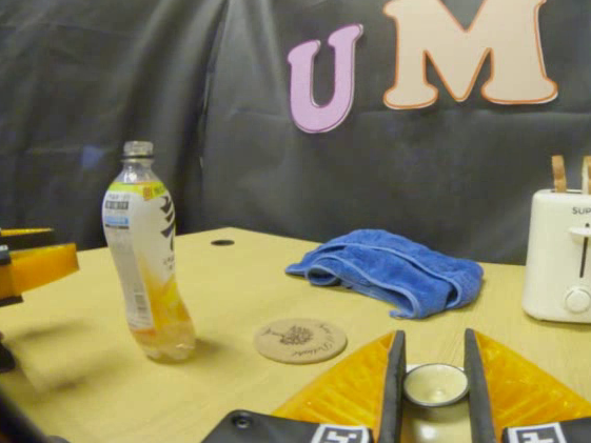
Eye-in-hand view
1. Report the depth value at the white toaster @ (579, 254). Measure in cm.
26.4
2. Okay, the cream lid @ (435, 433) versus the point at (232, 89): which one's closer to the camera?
cream lid @ (435, 433)
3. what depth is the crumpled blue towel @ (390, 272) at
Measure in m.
0.442
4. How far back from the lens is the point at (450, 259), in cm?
49.1
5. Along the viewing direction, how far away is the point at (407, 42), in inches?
25.8
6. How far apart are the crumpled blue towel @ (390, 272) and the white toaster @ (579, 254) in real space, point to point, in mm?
249
